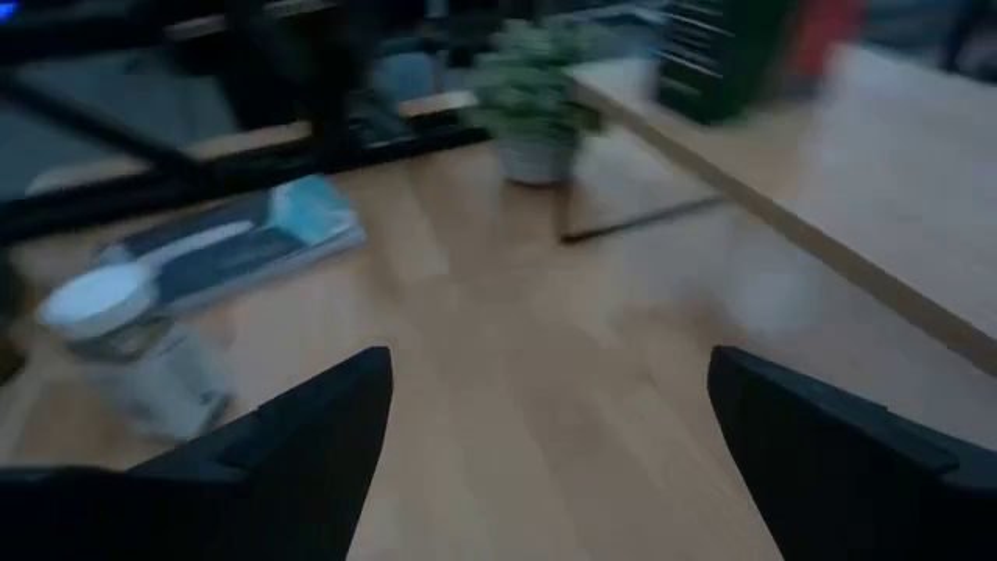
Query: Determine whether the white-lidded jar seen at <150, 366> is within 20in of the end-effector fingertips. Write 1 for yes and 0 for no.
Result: 1
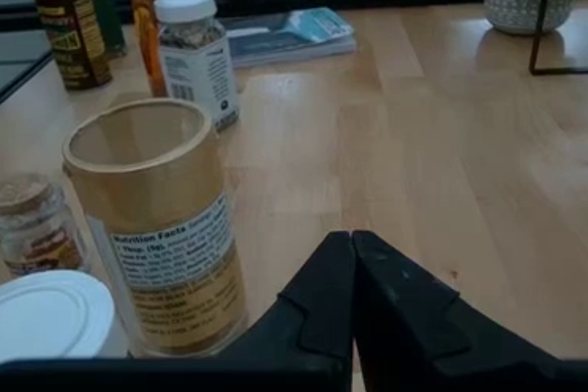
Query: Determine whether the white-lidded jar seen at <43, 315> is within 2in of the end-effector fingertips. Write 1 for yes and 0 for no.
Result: 0
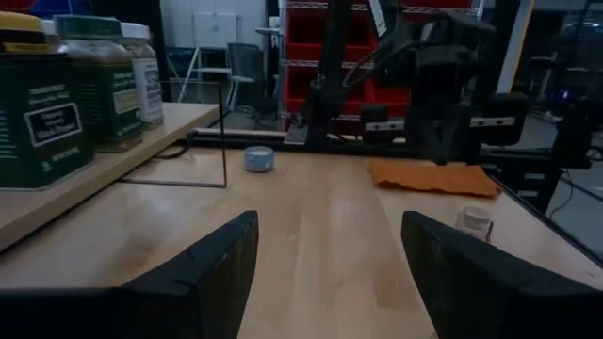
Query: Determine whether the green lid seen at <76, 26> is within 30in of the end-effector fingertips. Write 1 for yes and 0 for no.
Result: 1
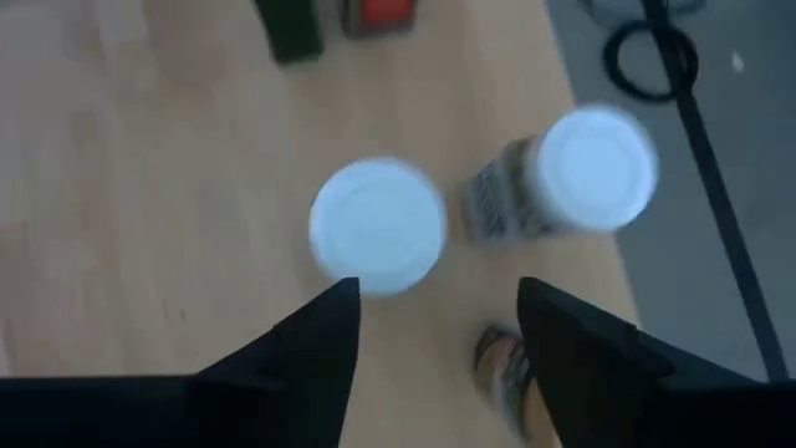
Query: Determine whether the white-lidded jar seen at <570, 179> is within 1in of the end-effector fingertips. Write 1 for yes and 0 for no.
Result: 0
